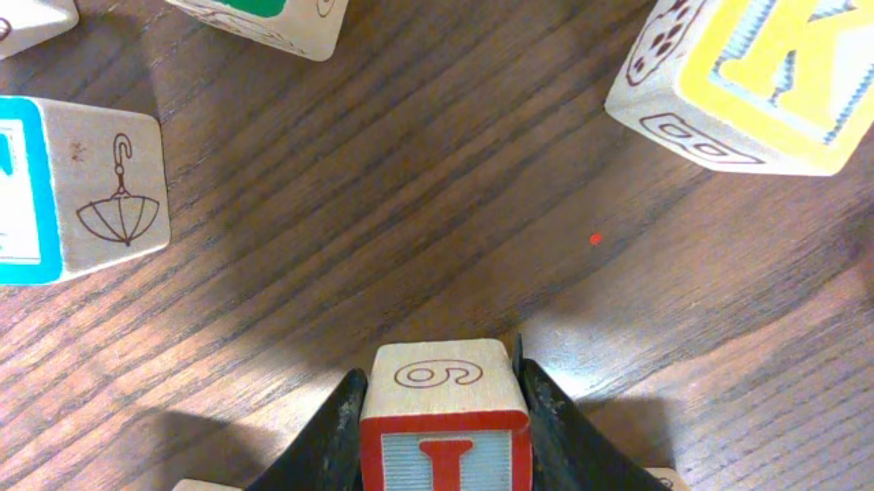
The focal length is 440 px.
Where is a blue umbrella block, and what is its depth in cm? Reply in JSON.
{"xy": [82, 184], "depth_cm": 7.6}
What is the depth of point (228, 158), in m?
0.10
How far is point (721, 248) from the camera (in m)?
0.10
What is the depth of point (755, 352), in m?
0.11
